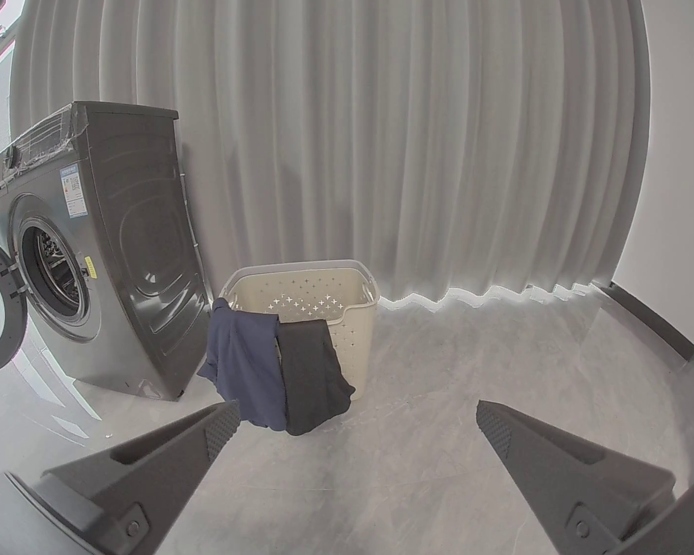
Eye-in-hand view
Question: I need the depth offset of pixel column 463, row 107 relative to pixel column 190, row 439, please.
Answer: Roughly 68.9 cm farther from the camera.

Question: What's the depth of pixel column 450, row 90 in this frame?
Answer: Its depth is about 76.1 cm.

Question: In the actual world, pixel column 478, row 295 is how far from pixel column 190, row 439?
Answer: Just about 131.4 cm.

Question: Pixel column 187, row 84 or pixel column 478, row 295, farther from camera?
Answer: Farther: pixel column 478, row 295

